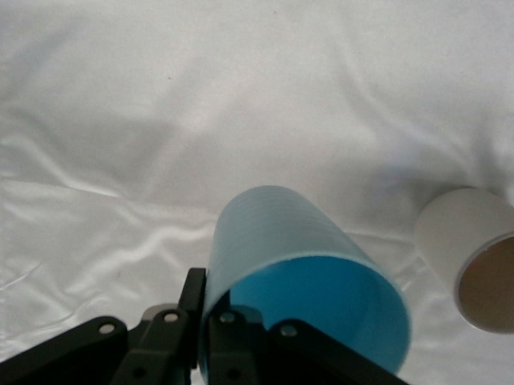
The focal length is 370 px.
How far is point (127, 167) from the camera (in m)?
0.34
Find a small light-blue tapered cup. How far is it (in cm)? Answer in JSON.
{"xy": [311, 276], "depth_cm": 20.0}
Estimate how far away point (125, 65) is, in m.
0.31
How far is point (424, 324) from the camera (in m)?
0.39
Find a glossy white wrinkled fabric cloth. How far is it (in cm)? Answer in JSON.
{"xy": [128, 79], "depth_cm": 31.5}
